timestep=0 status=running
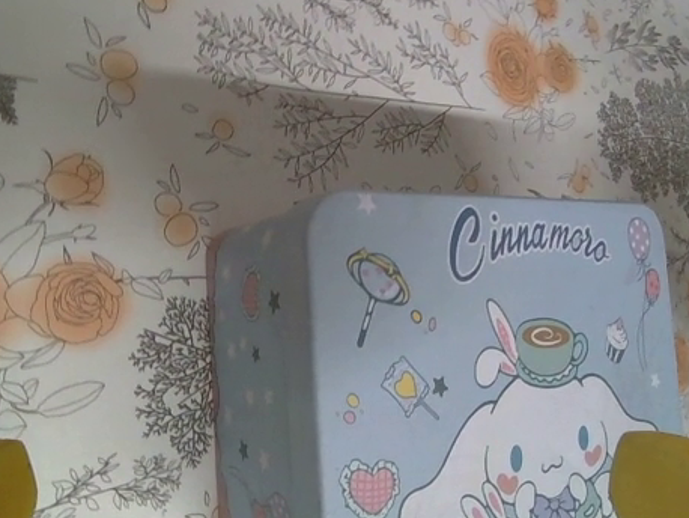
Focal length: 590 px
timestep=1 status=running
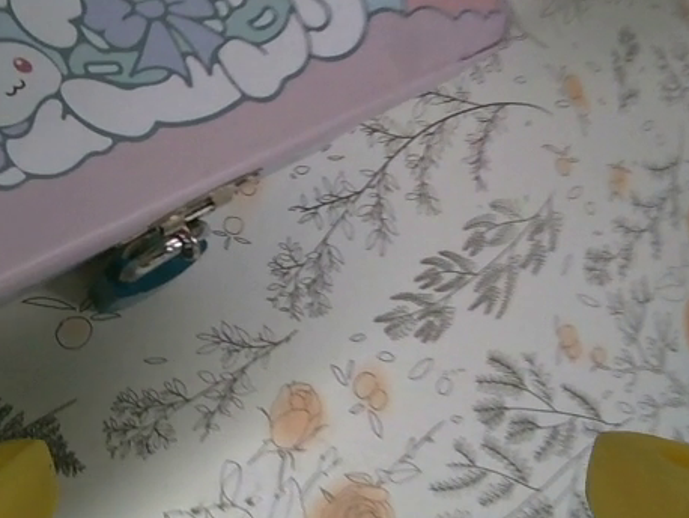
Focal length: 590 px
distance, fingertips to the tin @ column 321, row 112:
58 mm
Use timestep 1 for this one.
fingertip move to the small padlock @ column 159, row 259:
left by 32 mm, up by 20 mm and forward by 33 mm
